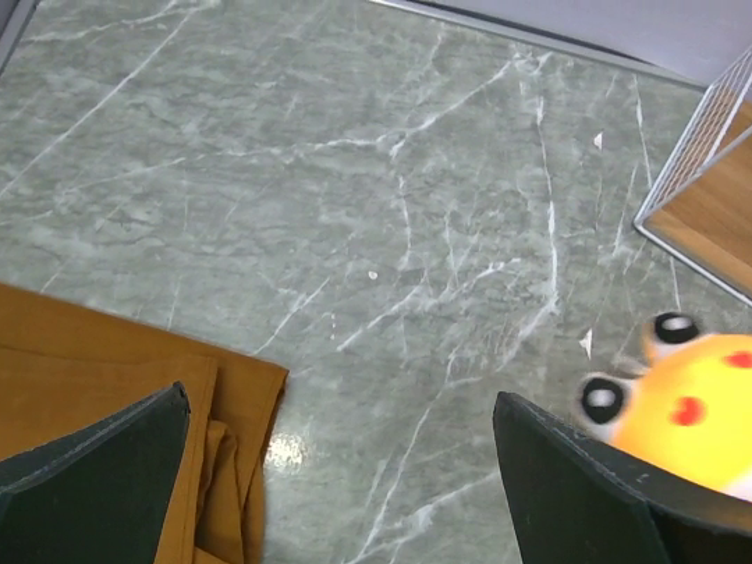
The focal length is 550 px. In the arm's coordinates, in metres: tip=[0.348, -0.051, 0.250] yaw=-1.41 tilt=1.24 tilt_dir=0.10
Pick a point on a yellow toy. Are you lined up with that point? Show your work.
Yellow toy: pixel (715, 414)
Going straight down, the gripper lands at: (297, 481)
Error right in the picture ≈ 0.203 m
Error up in the picture ≈ 0.026 m
Picture right, in the arm's axes = (cos(yaw), sin(yaw)) = (cos(-1.41), sin(-1.41)) = (0.160, -0.987)
Picture up, in the arm's axes = (-sin(yaw), cos(yaw)) = (0.987, 0.160)
Move = error right · picture right + error up · picture up = 0.203 · (0.160, -0.987) + 0.026 · (0.987, 0.160) = (0.058, -0.196) m
Target = tip + move = (0.348, -0.051) + (0.058, -0.196) = (0.406, -0.247) m
Length of the move = √(0.058² + (-0.196)²) = 0.204 m
Lined up (within 0.02 m)? 0.204 ≥ 0.02, so no
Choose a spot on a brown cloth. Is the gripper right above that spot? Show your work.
Brown cloth: pixel (21, 368)
Going straight down, the gripper lands at: (297, 481)
Error right in the picture ≈ -0.167 m
Error up in the picture ≈ 0.055 m
Picture right, in the arm's axes = (cos(yaw), sin(yaw)) = (cos(-1.41), sin(-1.41)) = (0.160, -0.987)
Picture up, in the arm's axes = (-sin(yaw), cos(yaw)) = (0.987, 0.160)
Move = error right · picture right + error up · picture up = -0.167 · (0.160, -0.987) + 0.055 · (0.987, 0.160) = (0.028, 0.174) m
Target = tip + move = (0.348, -0.051) + (0.028, 0.174) = (0.376, 0.123) m
Length of the move = √(0.028² + 0.174²) = 0.176 m
Lined up (within 0.02 m)? 0.176 ≥ 0.02, so no
